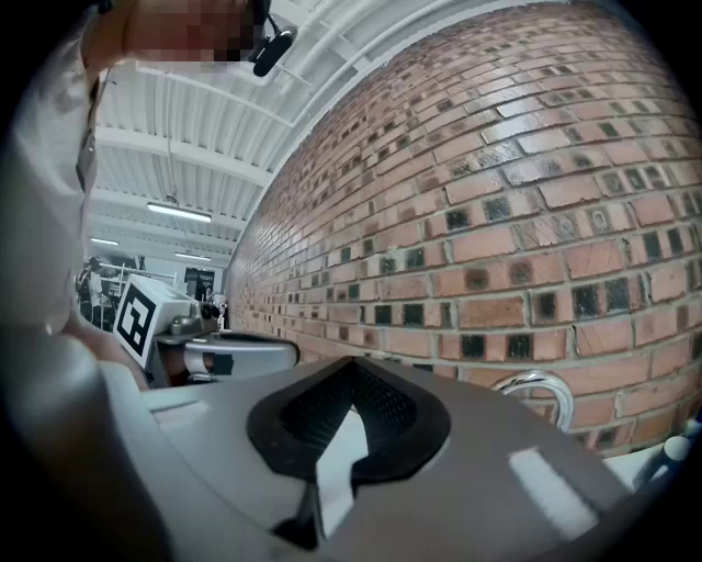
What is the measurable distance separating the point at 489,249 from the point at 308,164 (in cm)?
102.7

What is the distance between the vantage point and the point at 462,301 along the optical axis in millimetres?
262

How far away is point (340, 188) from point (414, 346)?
0.57 meters

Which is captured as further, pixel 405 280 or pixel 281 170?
pixel 281 170

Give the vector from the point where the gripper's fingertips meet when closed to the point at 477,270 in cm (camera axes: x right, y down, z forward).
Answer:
(22.3, -6.6, 14.2)

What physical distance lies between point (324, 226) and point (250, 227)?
209.4cm

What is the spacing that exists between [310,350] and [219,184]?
3066mm

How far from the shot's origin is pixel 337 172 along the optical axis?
0.61 metres

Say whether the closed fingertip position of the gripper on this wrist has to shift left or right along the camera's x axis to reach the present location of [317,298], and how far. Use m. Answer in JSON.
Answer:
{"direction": "left", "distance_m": 0.120}

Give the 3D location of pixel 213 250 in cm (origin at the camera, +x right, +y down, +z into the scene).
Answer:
(-395.4, -77.7, 387.4)

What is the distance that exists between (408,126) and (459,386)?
23.81 inches

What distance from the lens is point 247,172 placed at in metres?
1.74

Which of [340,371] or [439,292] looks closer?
[340,371]

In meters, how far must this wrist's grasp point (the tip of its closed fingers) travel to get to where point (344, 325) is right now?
0.38

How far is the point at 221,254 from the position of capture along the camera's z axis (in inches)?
154.68

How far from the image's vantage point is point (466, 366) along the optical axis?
0.778ft

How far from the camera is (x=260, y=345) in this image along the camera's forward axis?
0.13 m

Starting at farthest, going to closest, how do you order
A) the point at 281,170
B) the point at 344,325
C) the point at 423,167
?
1. the point at 281,170
2. the point at 344,325
3. the point at 423,167

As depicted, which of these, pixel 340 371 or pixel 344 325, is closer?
pixel 340 371

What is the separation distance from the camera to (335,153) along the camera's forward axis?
654 millimetres

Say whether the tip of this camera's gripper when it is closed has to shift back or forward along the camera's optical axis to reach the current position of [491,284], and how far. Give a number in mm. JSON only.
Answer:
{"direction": "forward", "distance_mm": 122}

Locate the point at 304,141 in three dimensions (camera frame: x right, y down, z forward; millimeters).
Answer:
(-380, -1080, 1063)

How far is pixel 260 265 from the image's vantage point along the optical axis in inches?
51.46

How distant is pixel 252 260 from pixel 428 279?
70.18 inches

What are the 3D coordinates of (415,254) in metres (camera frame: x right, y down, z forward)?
(0.133, -0.051, 0.340)

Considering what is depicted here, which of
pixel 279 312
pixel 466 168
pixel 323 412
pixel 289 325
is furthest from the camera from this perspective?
pixel 279 312

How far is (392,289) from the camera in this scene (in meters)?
0.37
